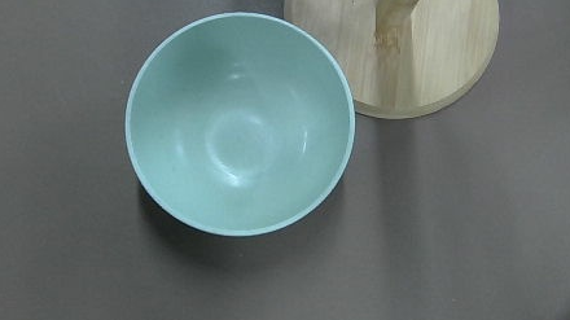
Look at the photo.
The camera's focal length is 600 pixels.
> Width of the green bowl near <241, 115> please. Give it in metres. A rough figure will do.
0.13 m
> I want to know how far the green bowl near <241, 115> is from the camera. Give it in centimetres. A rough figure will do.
40 cm
